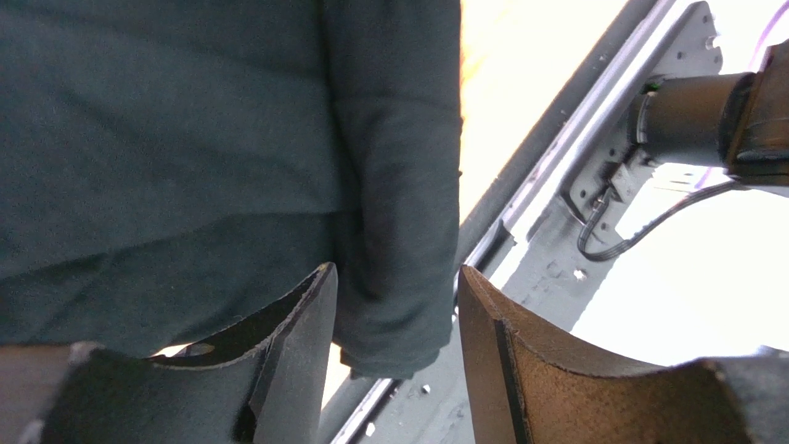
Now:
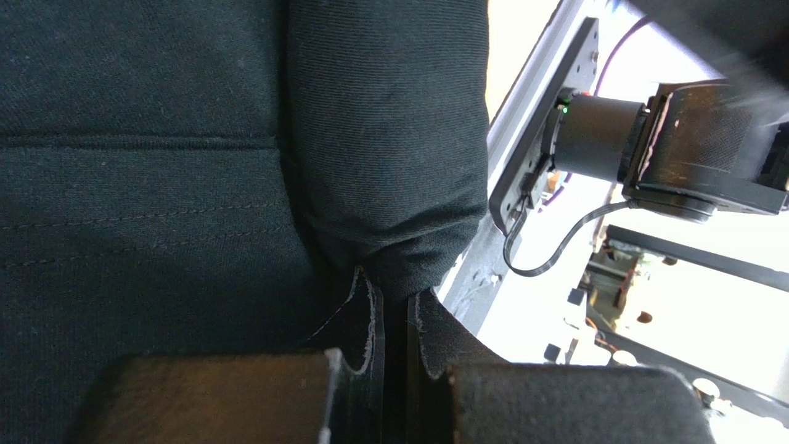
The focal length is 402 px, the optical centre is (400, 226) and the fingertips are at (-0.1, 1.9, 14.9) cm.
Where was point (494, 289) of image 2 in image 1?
[583, 288]
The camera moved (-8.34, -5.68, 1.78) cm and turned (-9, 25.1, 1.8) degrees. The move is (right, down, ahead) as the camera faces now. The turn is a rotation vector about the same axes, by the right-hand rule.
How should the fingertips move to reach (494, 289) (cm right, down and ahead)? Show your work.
Match in image 1: (583, 288)
Lens distortion: small
Corrected for the turn = (583, 288) rotated by (9, -25.1, -1.8) degrees = (395, 218)
Disparity in x = 395 − 494 = -99 px
Pixels from centre = 395 − 400 = -5 px
Depth = (focal length × move right − pixels from centre × move ahead) ÷ disparity = (402 × (-8.34) − (-5) × 1.78) ÷ (-99) = (-3352.68 − (-8.9)) ÷ (-99) = -3343.78 ÷ (-99) = 33.8 cm
Right of the camera = (x − centre x) × depth ÷ focal length = (494 − 400) × 33.8 ÷ 402 = 7.9 cm
Down from the camera = (y − centre y) × depth ÷ focal length = (289 − 226) × 33.8 ÷ 402 = 5.3 cm
Offset = (right, down, depth) − fingertips = (7.9, 5.3, 33.8) − (-0.1, 1.9, 14.9) = (8.0, 3.4, 18.9) cm
Would closing now pinch that exact spot? no
